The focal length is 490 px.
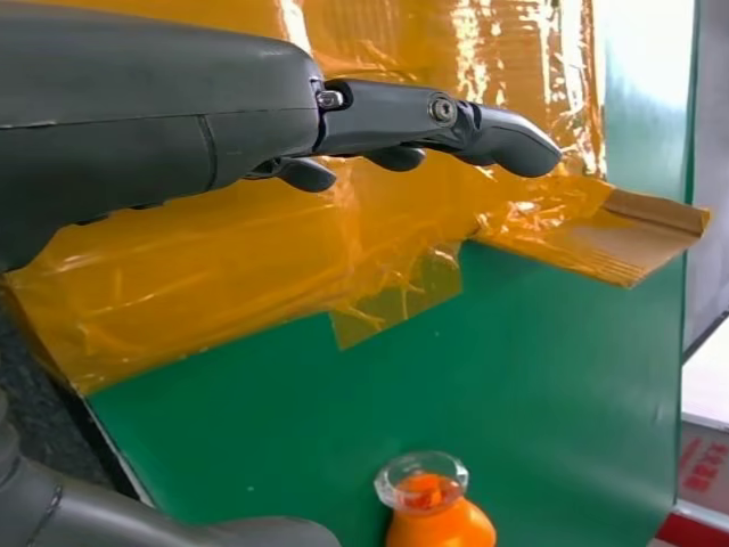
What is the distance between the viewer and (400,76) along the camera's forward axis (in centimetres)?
29.2

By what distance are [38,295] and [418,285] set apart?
195mm

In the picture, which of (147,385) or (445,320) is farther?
(445,320)

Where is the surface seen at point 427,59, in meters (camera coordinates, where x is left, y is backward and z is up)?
(-0.040, -0.301, 0.133)

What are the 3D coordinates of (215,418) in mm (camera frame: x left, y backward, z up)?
(74, -253, -73)

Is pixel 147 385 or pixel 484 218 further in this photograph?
pixel 484 218

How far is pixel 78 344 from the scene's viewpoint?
0.708 ft

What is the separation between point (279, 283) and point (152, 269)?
0.061m

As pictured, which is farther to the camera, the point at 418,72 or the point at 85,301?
the point at 418,72

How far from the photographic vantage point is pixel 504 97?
33.8 centimetres

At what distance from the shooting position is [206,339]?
24.4cm

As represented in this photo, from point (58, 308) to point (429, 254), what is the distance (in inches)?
7.71

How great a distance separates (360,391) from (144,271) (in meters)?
0.139

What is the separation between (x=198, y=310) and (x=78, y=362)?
53 mm

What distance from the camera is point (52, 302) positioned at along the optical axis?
20.9 cm

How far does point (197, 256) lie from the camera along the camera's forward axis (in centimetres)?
23.6

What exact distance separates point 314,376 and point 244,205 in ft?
0.335

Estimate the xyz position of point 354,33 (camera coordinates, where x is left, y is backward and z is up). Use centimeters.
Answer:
(0.5, -27.3, 13.4)

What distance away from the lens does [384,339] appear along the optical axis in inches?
11.84

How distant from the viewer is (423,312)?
0.314 meters

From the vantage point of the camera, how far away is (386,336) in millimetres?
302
